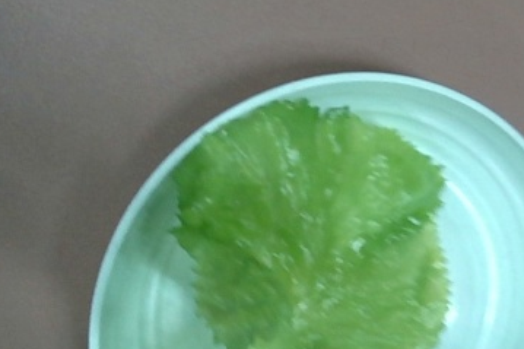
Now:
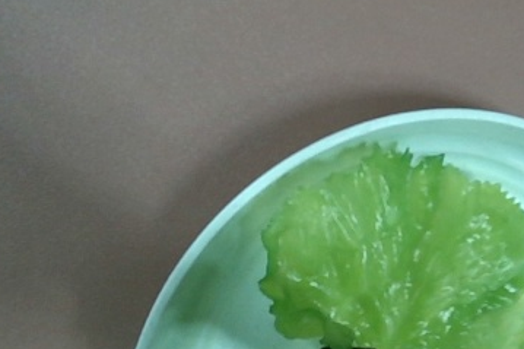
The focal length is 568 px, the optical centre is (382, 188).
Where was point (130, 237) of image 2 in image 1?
[100, 178]
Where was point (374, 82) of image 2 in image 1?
[309, 51]
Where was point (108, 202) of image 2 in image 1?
[82, 148]
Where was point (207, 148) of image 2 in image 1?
[166, 104]
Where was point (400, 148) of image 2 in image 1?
[326, 104]
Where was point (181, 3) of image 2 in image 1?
out of view
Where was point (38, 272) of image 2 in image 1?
[23, 205]
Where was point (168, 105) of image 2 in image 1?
[132, 67]
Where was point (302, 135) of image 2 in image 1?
[247, 94]
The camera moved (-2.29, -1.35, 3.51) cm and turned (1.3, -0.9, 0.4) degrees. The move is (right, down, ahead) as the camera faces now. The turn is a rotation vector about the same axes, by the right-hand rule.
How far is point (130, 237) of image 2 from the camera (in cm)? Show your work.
In image 1: (100, 178)
Lens distortion: small
Without the rotation = (100, 178) rotated by (-1.3, 0.9, -0.4) degrees = (111, 193)
Disparity in y = 193 - 237 = -44 px
Pixels from centre = 193 - 188 = 5 px
Depth = (focal length · move down - pixels from centre · move ahead) / disparity = (568 · (-1.35) - 5 · 3.51) / (-44) = (-766.8 - 17.55) / (-44) = -784.35 / (-44) = 17.8 cm
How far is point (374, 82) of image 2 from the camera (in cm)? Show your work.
In image 1: (309, 51)
Lens distortion: small
Without the rotation = (309, 51) rotated by (-1.3, 0.9, -0.4) degrees = (318, 65)
Disparity in x = 318 - 374 = -56 px
Pixels from centre = 318 - 382 = -64 px
Depth = (focal length · move right - pixels from centre · move ahead) / disparity = (568 · (-2.29) - (-64) · 3.51) / (-56) = (-1300.72 - (-224.64)) / (-56) = -1076.08 / (-56) = 19.2 cm
